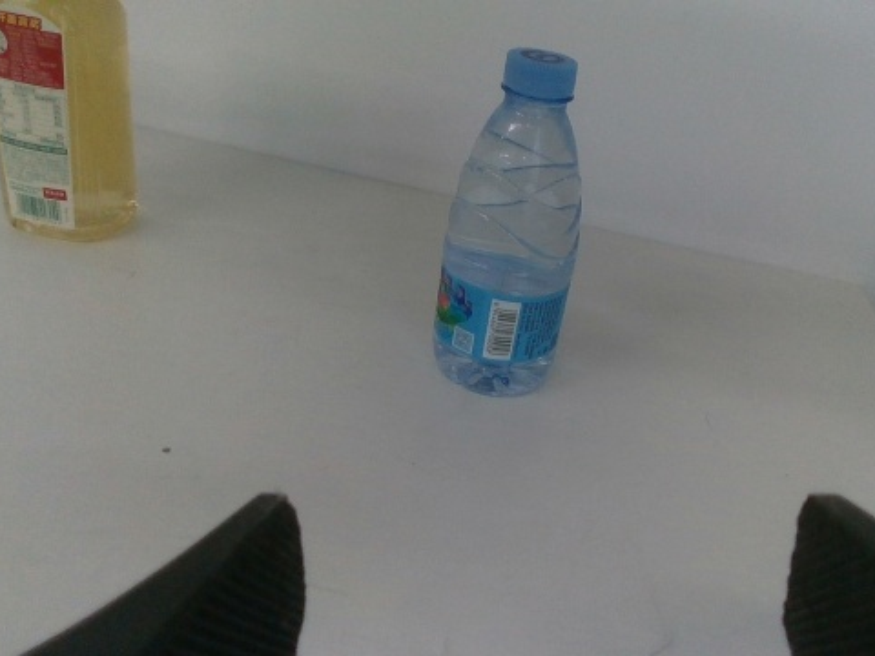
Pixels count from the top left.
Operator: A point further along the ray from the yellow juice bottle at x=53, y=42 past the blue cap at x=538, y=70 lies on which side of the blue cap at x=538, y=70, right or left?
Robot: right
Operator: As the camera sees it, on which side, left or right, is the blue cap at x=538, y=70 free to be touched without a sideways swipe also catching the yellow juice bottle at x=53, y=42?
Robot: right
